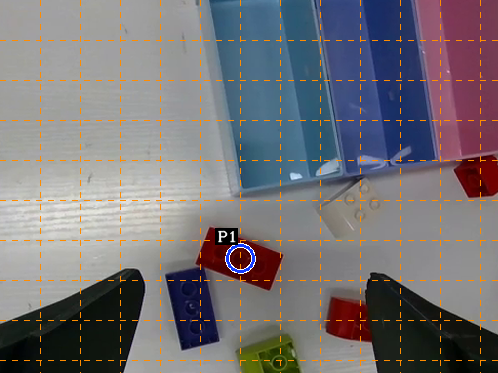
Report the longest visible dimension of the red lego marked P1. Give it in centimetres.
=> 6.4 centimetres.
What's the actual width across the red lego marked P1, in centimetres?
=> 3.2 centimetres.
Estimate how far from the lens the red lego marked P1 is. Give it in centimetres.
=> 32.2 centimetres.
